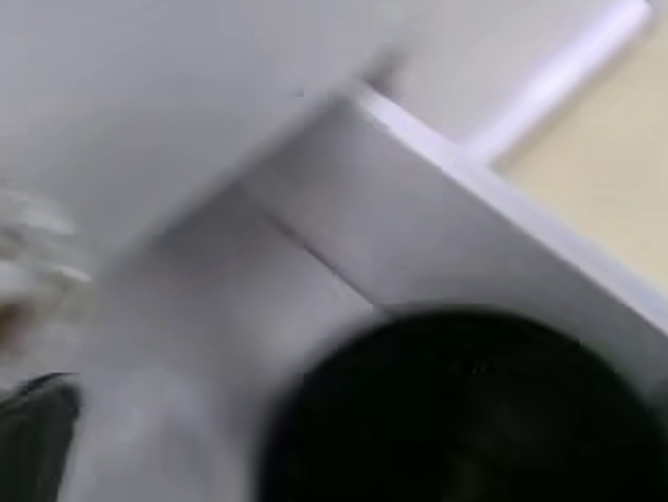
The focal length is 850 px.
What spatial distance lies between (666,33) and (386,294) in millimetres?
142

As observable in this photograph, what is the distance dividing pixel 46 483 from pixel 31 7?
1.79 inches

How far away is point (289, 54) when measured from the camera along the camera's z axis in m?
0.108

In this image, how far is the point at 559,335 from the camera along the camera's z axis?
10.9cm

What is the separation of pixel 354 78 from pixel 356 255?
34mm

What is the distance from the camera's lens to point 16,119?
0.260 ft

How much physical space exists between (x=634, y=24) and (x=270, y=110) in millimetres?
146

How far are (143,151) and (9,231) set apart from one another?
2.6cm

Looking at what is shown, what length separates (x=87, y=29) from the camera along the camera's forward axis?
8.1cm

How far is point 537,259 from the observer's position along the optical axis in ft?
0.401

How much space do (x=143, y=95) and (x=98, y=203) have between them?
0.043 feet

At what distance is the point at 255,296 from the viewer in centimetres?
15.0

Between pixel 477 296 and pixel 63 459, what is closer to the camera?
pixel 63 459

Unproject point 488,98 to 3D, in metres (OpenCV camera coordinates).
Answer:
(0.032, -0.032, 0.187)

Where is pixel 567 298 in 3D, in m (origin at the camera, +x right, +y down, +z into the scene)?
(0.033, 0.007, 0.122)

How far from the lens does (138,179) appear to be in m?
0.098

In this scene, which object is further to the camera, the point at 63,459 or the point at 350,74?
the point at 350,74

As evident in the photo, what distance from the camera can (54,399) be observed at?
0.089 metres

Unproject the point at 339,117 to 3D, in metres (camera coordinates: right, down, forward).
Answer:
(0.000, -0.020, 0.134)

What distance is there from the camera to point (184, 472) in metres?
0.143

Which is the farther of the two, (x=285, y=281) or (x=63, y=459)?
(x=285, y=281)
